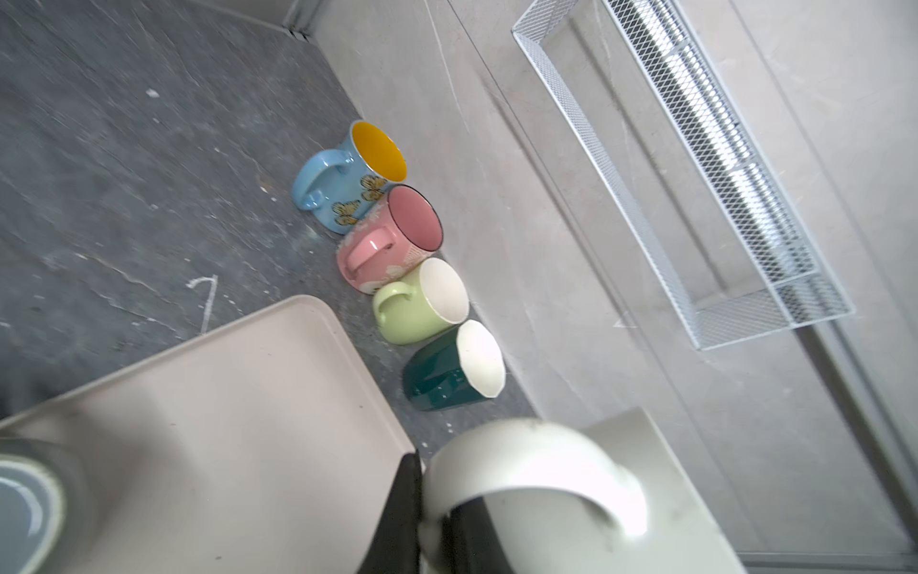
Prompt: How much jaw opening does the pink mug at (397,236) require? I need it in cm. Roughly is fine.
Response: Something like 8 cm.

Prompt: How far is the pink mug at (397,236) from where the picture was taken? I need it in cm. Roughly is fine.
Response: 35 cm.

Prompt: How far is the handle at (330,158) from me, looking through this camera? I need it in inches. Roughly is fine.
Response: Estimated at 13 in.

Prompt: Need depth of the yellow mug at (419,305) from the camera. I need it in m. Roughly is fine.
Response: Roughly 0.36 m.

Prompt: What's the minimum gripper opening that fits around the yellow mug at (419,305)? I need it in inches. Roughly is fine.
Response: It measures about 3 in.

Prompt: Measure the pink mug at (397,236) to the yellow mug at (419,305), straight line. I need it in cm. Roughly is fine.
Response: approx 8 cm

